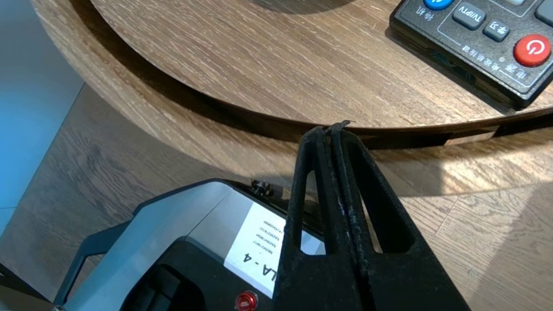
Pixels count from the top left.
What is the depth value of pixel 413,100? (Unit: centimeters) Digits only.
13
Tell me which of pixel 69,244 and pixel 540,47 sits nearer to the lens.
pixel 540,47
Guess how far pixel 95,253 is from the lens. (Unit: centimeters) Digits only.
63
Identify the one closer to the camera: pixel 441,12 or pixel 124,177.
pixel 441,12
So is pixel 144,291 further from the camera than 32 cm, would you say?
yes
